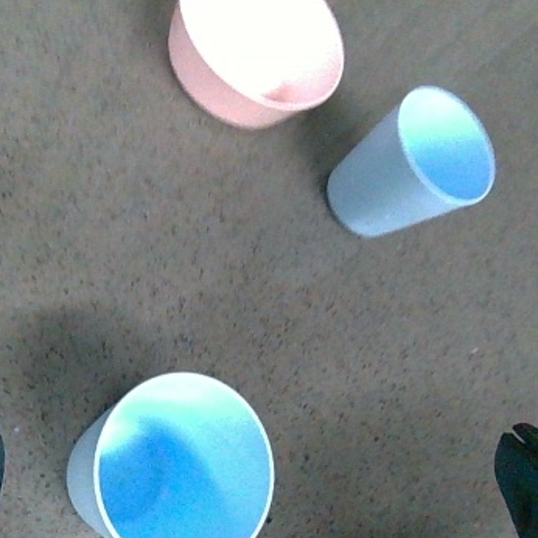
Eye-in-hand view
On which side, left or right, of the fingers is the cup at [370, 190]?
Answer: right
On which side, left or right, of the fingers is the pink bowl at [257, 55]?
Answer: right
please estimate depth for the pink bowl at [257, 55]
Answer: 0.425 meters
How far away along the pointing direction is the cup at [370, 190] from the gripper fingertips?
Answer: 0.289 meters
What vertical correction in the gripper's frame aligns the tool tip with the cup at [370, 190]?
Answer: 0.056 meters down
